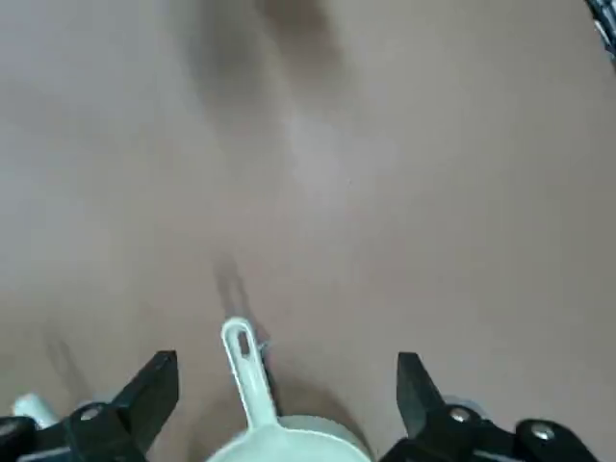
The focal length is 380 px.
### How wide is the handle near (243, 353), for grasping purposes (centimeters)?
about 3.3 centimeters

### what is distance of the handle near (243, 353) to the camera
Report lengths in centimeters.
about 45.4 centimeters

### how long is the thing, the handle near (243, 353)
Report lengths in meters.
about 0.124 meters

